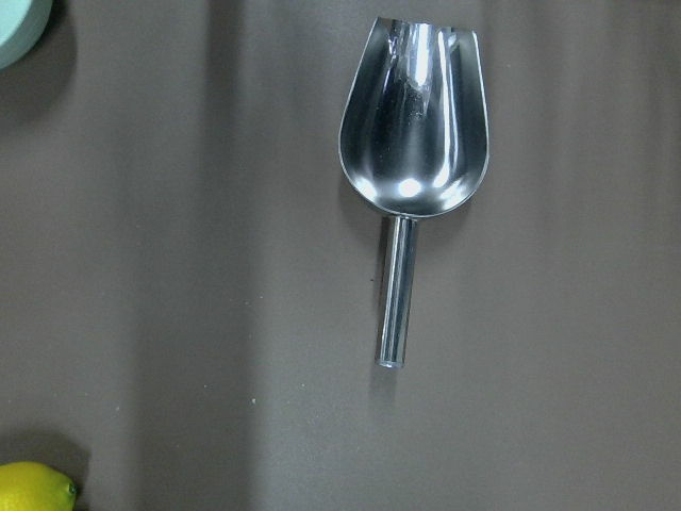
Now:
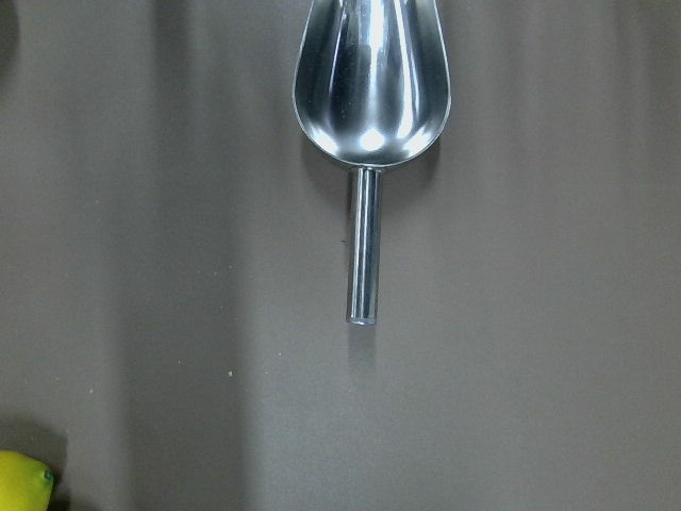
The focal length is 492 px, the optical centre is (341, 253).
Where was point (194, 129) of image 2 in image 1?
[236, 162]
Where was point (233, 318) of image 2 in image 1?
[260, 347]
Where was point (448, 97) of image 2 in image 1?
[486, 155]
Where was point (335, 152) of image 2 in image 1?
[374, 198]
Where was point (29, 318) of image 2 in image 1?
[63, 333]
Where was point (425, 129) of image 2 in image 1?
[461, 182]
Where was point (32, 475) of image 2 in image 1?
[57, 488]
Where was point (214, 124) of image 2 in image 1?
[256, 158]
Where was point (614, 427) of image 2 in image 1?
[623, 479]
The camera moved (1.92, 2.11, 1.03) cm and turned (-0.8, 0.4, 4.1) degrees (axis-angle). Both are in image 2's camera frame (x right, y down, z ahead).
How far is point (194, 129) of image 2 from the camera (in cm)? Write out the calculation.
Match in image 1: (236, 162)
Lens distortion: small
With the camera's turn undone = (236, 162) rotated by (0.8, -0.4, -4.1) degrees = (226, 163)
Disparity in y = 163 - 129 = 34 px
Pixels from centre = 163 - 253 = -90 px
Depth = (focal length × move down - pixels from centre × move ahead) / disparity = (492 × 2.11 - (-90) × 1.03) / 34 = (1038.12 - (-92.7)) / 34 = 1130.82 / 34 = 33.3 cm
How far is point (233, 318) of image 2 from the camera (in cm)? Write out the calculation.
Match in image 1: (260, 347)
Lens distortion: small
With the camera's turn undone = (260, 347) rotated by (0.8, -0.4, -4.1) degrees = (263, 346)
Disparity in x = 263 - 233 = 30 px
Pixels from centre = 263 - 341 = -78 px
Depth = (focal length × move right - pixels from centre × move ahead) / disparity = (492 × 1.92 - (-78) × 1.03) / 30 = (944.64 - (-80.34)) / 30 = 1024.98 / 30 = 34.2 cm
